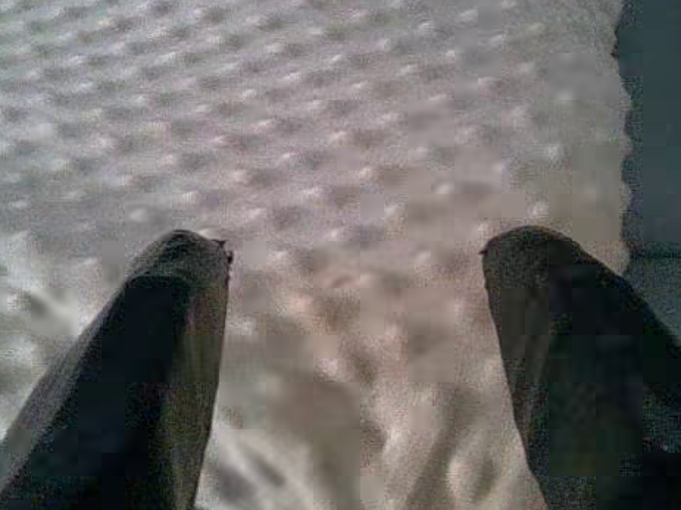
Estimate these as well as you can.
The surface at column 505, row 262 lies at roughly 9.6 cm from the camera.
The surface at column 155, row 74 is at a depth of 21.6 cm.
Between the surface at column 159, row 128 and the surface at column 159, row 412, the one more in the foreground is the surface at column 159, row 412.
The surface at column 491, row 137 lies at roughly 19.0 cm from the camera.
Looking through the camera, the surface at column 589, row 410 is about 7.0 cm away.
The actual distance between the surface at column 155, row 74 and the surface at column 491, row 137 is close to 12.5 cm.
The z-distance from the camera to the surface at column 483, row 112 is 19.7 cm.
